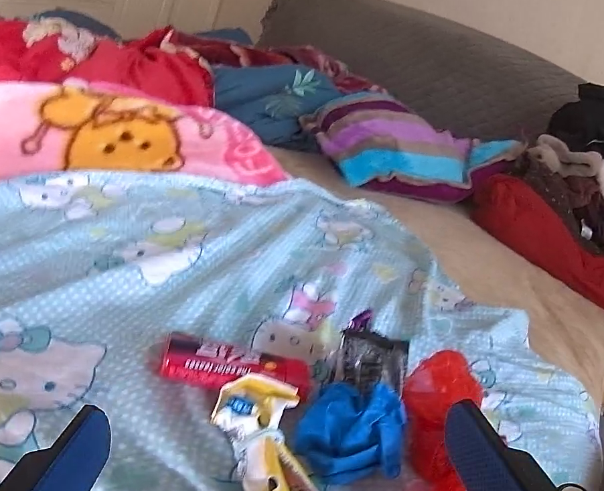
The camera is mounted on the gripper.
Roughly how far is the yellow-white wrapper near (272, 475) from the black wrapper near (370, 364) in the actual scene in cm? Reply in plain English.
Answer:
Around 10.2 cm.
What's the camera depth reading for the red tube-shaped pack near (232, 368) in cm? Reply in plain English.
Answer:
Roughly 23.1 cm.
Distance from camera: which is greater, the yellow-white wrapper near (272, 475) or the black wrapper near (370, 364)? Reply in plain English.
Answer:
The black wrapper is the more distant one.
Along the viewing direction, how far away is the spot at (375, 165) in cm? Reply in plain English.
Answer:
Close to 72.2 cm.
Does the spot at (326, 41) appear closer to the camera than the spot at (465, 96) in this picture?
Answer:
no
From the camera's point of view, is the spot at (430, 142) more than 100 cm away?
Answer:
no
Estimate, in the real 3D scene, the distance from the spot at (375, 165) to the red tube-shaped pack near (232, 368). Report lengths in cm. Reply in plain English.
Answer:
I get 56.3 cm.
